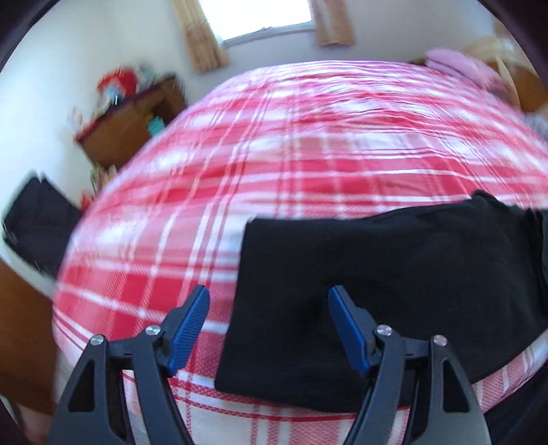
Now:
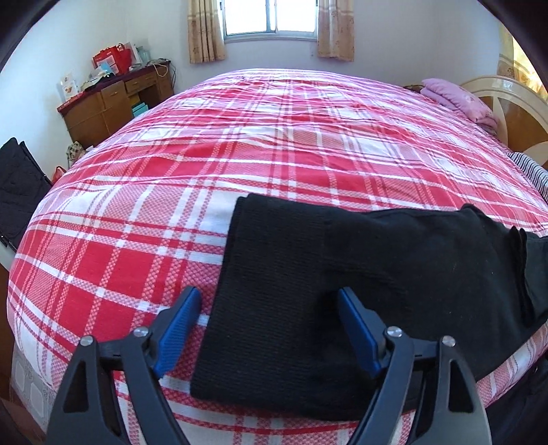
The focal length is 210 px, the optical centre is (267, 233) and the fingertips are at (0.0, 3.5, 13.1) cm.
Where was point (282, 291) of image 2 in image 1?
[285, 302]
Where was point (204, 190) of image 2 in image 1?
[220, 215]
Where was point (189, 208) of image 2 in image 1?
[208, 233]
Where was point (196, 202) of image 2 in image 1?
[213, 227]
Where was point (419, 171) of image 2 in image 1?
[426, 160]
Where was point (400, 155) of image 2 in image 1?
[408, 144]
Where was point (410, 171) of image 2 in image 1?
[417, 161]
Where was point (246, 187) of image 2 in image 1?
[256, 206]
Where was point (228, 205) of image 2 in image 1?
[240, 227]
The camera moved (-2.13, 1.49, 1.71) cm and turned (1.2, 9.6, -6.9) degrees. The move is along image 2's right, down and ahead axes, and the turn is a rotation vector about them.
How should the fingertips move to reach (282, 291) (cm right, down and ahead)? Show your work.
In image 1: (285, 302)
Lens distortion: small
Corrected for the turn = (285, 302) rotated by (-1.2, -9.6, 6.9) degrees = (241, 307)
Parallax in x = 241 - 282 = -41 px
Pixels from centre = 241 - 267 = -26 px
Depth = (focal length × move right - pixels from centre × move ahead) / parallax = (210 × (-2.13) - (-26) × 1.71) / (-41) = (-447.3 - (-44.46)) / (-41) = -402.84 / (-41) = 9.8 cm
Right of the camera = (x - centre x) × depth / focal length = (282 - 267) × 9.8 / 210 = 0.7 cm
Down from the camera = (y - centre y) × depth / focal length = (291 - 233) × 9.8 / 210 = 2.7 cm
Offset = (right, down, depth) - fingertips = (0.7, 2.7, 9.8) - (0.0, 3.5, 13.1) = (0.7, -0.8, -3.3) cm
Would closing now pinch that exact spot? maybe
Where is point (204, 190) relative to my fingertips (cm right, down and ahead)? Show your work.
In image 1: (220, 215)
Lens distortion: small
Corrected for the turn = (220, 215) rotated by (-1.2, -9.6, 6.9) degrees = (184, 211)
Parallax in y = 211 - 190 = 21 px
Pixels from centre = 211 - 233 = -22 px
Depth = (focal length × move down - pixels from centre × move ahead) / parallax = (210 × 1.49 - (-22) × 1.71) / 21 = (312.9 - (-37.62)) / 21 = 350.52 / 21 = 16.7 cm
Right of the camera ≈ -5.2 cm
Down from the camera ≈ -3.6 cm
Offset = (right, down, depth) - fingertips = (-5.2, -3.6, 16.7) - (0.0, 3.5, 13.1) = (-5.2, -7.1, 3.6) cm
Would closing now pinch that exact spot? no
